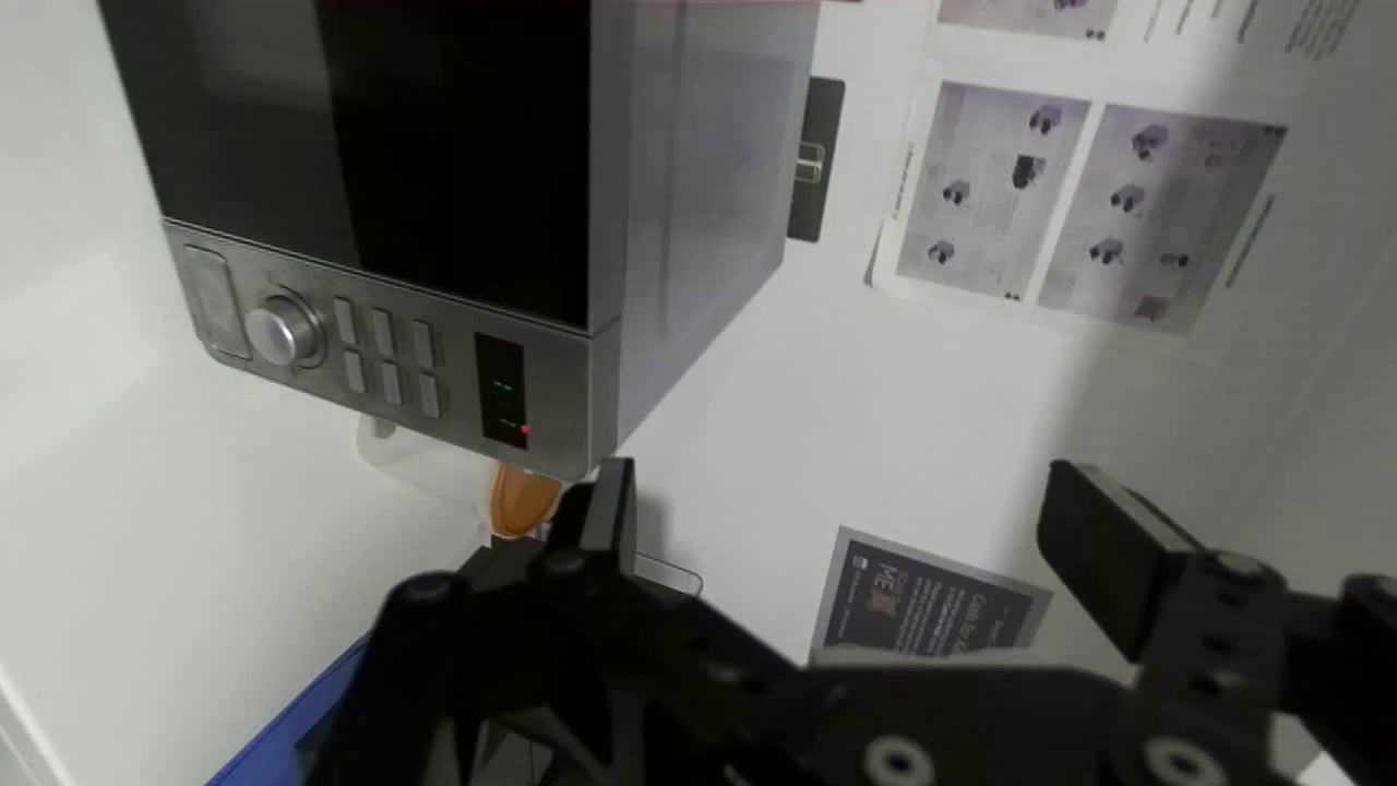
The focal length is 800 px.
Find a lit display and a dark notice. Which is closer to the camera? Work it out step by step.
Lit display: at (502, 386), depth: about 33.3 cm
Dark notice: at (927, 600), depth: about 92.0 cm
Depths: 33.3 < 92.0
Closer: lit display
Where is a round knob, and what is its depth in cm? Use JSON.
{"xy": [283, 332], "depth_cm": 36.2}
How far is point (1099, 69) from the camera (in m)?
0.609
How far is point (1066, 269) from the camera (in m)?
0.684
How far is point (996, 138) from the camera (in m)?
0.651
